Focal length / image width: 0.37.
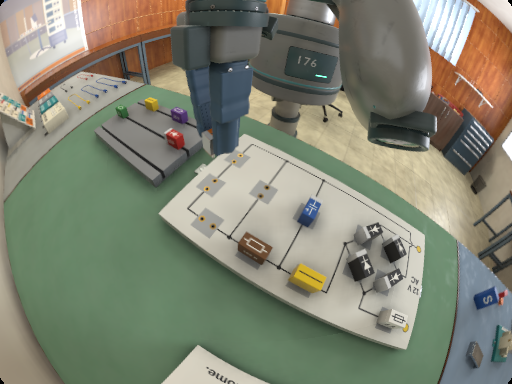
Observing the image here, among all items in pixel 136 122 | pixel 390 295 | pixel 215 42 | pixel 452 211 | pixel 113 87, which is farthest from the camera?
pixel 452 211

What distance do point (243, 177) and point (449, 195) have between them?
2872mm

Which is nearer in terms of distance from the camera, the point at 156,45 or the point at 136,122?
the point at 136,122

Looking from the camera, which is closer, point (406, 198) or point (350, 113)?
point (406, 198)

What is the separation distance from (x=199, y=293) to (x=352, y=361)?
0.229m

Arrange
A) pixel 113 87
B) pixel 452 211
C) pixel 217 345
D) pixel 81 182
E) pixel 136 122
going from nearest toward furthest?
pixel 217 345
pixel 81 182
pixel 136 122
pixel 113 87
pixel 452 211

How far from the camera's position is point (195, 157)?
1.114 feet

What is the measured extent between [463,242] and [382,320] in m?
2.449

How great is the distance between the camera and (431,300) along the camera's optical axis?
20.4cm

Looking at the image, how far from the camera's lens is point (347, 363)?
0.159m

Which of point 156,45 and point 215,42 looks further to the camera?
point 156,45

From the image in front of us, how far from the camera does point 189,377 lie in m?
0.111

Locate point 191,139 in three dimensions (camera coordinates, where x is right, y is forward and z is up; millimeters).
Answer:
(-123, 339, 100)

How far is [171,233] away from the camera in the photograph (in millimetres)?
249

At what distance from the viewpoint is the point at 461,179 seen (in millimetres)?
1907

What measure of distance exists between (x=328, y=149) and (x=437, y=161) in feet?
7.259

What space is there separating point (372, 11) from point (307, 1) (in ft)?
1.863

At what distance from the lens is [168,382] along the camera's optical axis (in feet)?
0.305

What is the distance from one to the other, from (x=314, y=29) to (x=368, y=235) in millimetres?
482

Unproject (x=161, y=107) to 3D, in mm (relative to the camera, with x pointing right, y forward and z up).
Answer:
(-237, 405, 212)

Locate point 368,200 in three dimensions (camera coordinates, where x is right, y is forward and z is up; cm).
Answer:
(20.0, 29.8, -1.5)

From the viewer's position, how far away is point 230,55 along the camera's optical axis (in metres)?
0.121

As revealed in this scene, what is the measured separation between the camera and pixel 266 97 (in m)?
2.134
